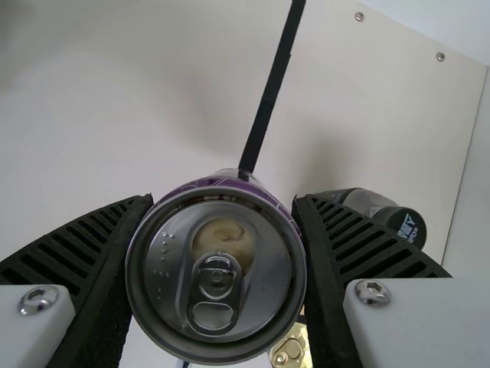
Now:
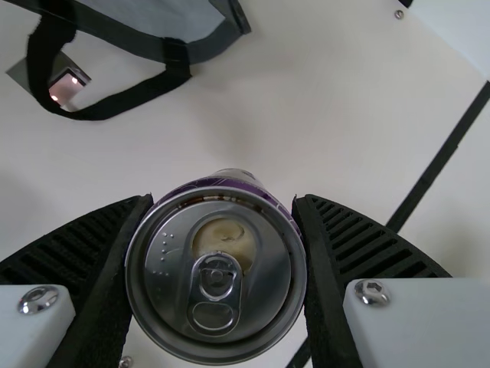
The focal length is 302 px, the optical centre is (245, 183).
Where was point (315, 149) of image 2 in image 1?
[138, 113]
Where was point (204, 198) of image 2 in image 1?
moved
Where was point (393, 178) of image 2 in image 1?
[233, 111]
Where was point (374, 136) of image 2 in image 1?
[197, 76]
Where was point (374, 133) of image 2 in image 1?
[197, 73]
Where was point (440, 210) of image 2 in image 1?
[291, 125]
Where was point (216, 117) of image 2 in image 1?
[15, 120]
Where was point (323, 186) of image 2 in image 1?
[161, 148]
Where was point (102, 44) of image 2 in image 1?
out of view
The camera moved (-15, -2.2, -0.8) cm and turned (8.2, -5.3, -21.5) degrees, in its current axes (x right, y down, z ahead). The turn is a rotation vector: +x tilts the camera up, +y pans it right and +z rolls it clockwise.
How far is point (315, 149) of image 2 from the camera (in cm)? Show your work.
In image 1: (138, 113)
Lens distortion: small
Corrected for the turn = (138, 113) rotated by (-8.2, 5.3, 21.5) degrees = (194, 130)
Disparity in x = 194 - 315 = -121 px
Pixels from centre = 194 - 245 = -51 px
Depth = (focal length · move right - pixels from centre · move ahead) / disparity = (302 · (-15) - (-51) · (-0.8)) / (-121) = (-4530 - 40.8) / (-121) = -4570.8 / (-121) = 37.8 cm
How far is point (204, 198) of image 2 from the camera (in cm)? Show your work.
In image 1: it moved, so can't triangulate
Depth by eye ≈ 9.1 cm
